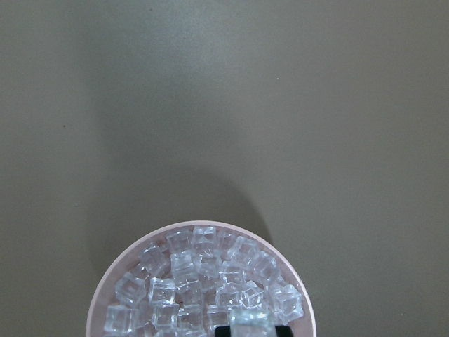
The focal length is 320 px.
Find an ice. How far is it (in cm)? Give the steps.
Position in the image: (130, 287)
Opposite edges: (119, 279), (140, 300)
Size in the image = sqrt((140 - 119)^2 + (300 - 279)^2) = 30 px
Actual size: about 2.9 cm
Distance from the camera = focal length * actual size / size in the image = 320 * 2.9 / 30 = 30.9 cm
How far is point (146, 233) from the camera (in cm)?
38.1
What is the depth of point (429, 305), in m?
0.373
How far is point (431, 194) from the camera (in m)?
0.378
